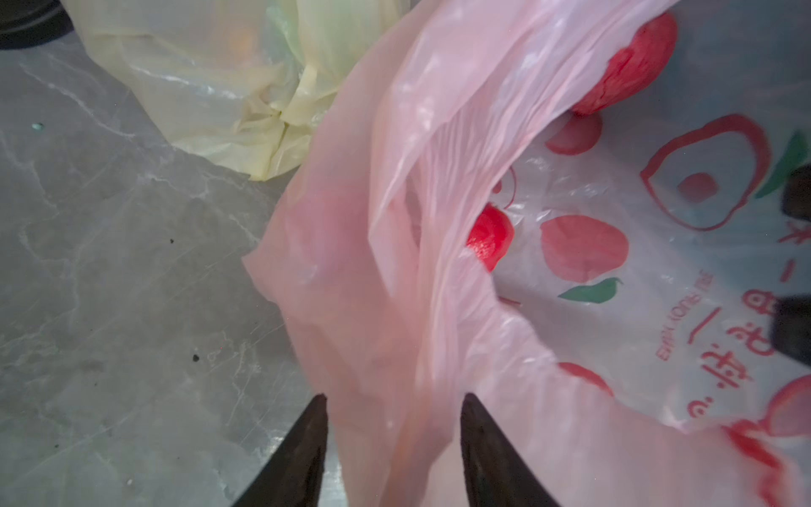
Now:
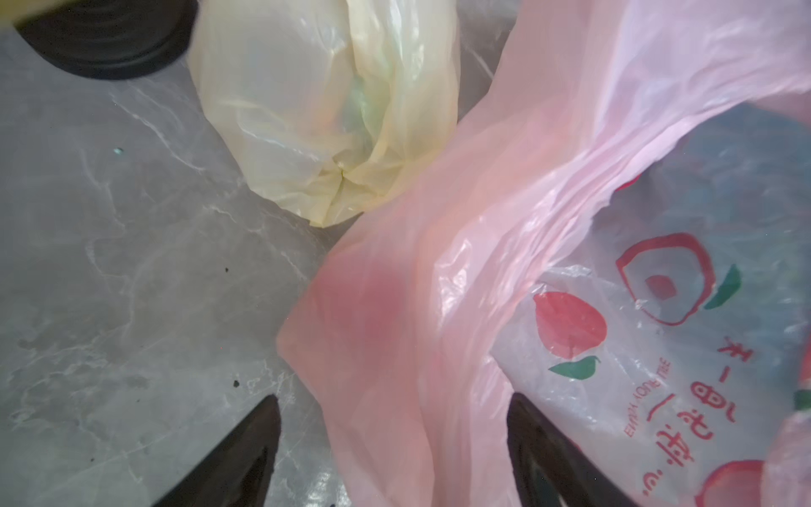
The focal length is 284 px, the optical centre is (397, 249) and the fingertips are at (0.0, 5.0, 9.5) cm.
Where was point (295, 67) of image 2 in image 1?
out of view
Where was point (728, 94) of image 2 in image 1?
out of view
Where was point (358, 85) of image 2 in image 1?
[273, 1]
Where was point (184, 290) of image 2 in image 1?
[129, 267]
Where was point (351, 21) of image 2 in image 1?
out of view
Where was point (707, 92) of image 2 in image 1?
out of view
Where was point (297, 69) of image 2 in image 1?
out of view
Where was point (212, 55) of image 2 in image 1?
out of view
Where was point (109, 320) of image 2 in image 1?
[54, 306]
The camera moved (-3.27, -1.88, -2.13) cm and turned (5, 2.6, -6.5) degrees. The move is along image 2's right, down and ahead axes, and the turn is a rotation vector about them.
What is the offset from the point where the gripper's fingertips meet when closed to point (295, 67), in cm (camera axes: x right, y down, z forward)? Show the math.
Match in image 1: out of view, so can't triangulate
Depth by eye ~ 13.3 cm
Right of the camera ~ -4.8 cm
Down from the camera ~ -8.0 cm
From the fingertips = (right, down, depth) - fingertips = (-4.8, -8.0, 13.3) - (0.0, 5.0, 9.5) = (-4.8, -13.0, 3.8) cm
Between the fingers? no
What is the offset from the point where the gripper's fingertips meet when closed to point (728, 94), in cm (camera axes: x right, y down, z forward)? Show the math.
Match in image 1: out of view, so can't triangulate
Depth by eye ~ 7.9 cm
Right of the camera ~ 9.3 cm
Down from the camera ~ -4.1 cm
From the fingertips = (right, down, depth) - fingertips = (9.3, -4.1, 7.9) - (0.0, 5.0, 9.5) = (9.3, -9.1, -1.6) cm
Between the fingers? no
